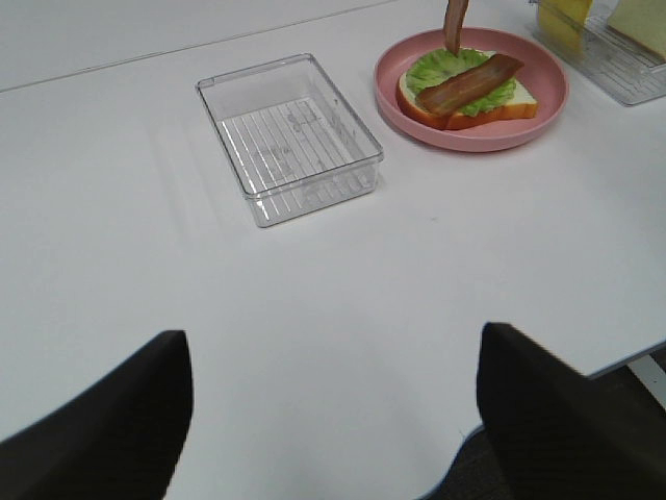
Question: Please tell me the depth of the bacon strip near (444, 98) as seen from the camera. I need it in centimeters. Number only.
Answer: 54.1

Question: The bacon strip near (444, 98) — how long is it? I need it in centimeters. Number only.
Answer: 12.1

